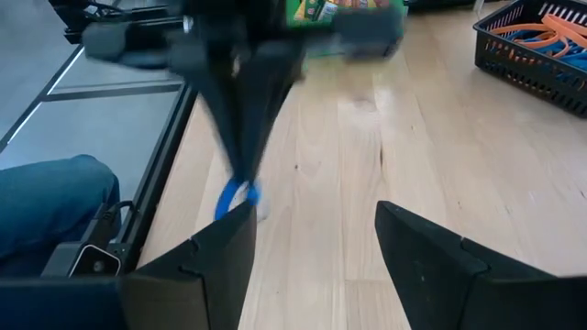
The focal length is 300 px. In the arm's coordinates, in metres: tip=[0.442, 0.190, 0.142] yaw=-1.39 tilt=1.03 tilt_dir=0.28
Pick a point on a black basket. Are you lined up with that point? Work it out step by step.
Black basket: pixel (553, 79)
Where the gripper would land if lowered vertically: (337, 309)
Gap right in the picture ≈ 0.234 m
Gap up in the picture ≈ 0.197 m
Picture right, in the arm's axes = (cos(yaw), sin(yaw)) = (cos(-1.39), sin(-1.39)) = (0.180, -0.984)
Picture up, in the arm's axes = (-sin(yaw), cos(yaw)) = (0.984, 0.180)
Move = gap right × picture right + gap up × picture up = 0.234 × (0.180, -0.984) + 0.197 × (0.984, 0.180) = (0.236, -0.195) m
New position = tip + move = (0.442, 0.190) + (0.236, -0.195) = (0.678, -0.005) m
Distance to move = √(0.236² + (-0.195)²) = 0.306 m
Lined up (within 0.02 m)? 0.306 ≥ 0.02, so no
